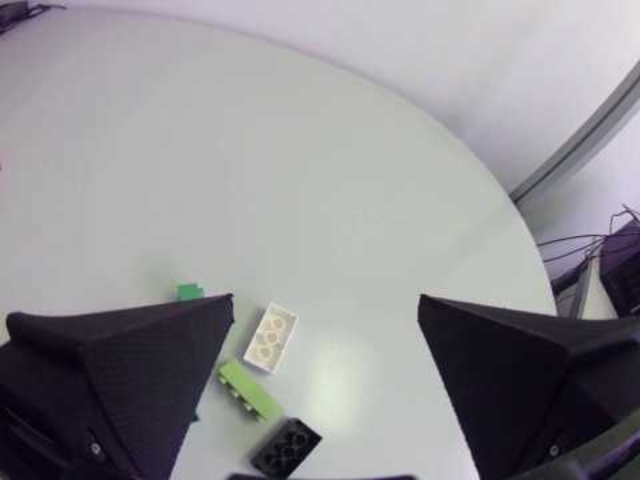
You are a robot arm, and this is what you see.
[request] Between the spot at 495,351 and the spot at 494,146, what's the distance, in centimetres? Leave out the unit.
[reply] 87.9
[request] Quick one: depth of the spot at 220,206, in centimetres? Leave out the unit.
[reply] 34.9
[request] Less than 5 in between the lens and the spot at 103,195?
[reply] no
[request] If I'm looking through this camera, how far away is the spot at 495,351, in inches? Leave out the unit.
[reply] 2.5
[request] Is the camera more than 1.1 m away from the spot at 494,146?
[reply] no
